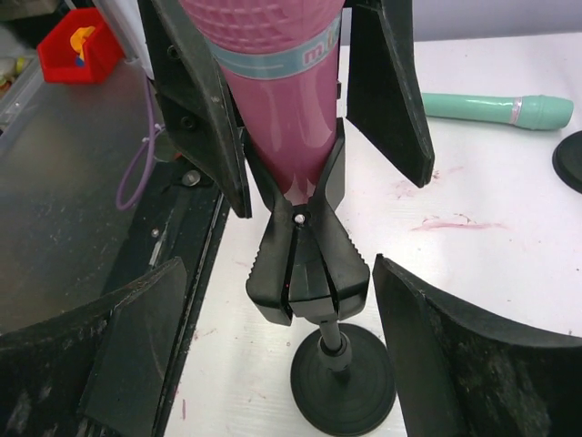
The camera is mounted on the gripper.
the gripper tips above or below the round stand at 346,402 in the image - above
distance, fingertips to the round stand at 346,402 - 11 in
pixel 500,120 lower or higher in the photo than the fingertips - higher
